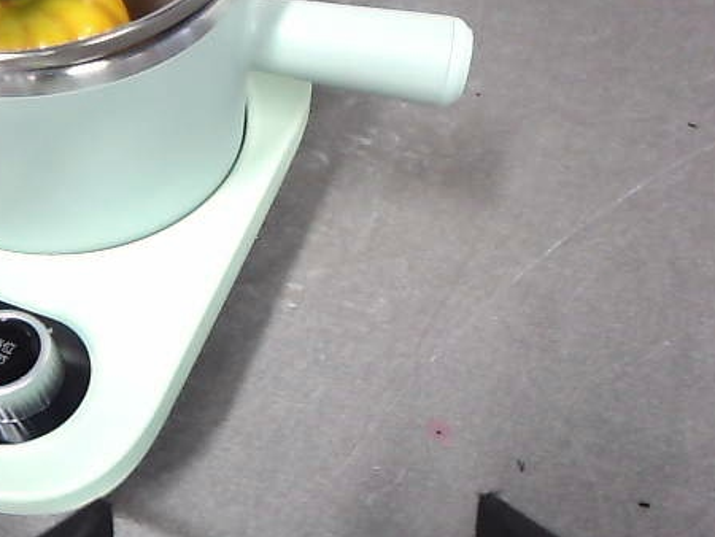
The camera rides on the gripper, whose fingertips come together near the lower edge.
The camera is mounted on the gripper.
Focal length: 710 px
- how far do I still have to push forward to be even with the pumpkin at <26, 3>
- About 19.7 cm.
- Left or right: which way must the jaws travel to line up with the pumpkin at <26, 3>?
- Left, no doubt.
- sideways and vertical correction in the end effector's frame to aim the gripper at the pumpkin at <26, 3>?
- You'd move 10.2 cm left and 9.5 cm up.
